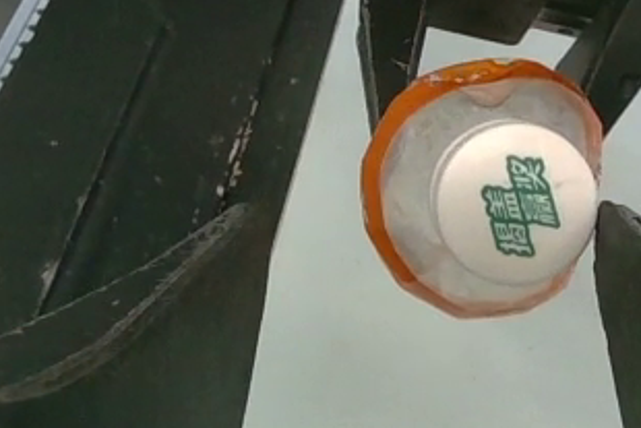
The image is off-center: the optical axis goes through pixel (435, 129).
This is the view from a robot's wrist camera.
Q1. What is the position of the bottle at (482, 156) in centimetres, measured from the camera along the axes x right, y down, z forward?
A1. (0.9, 0.5, 15.1)

